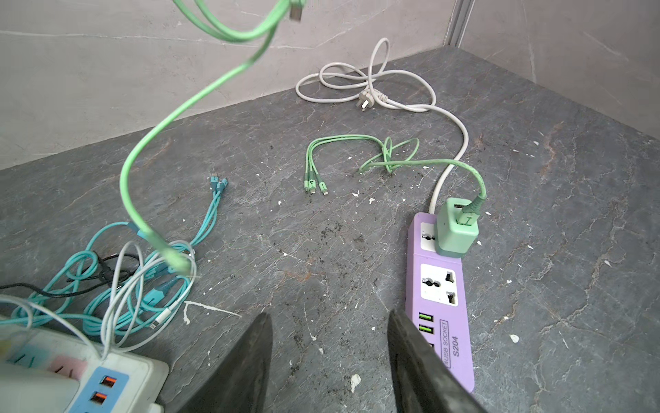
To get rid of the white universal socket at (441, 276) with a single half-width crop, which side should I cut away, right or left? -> right
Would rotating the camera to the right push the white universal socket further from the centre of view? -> no
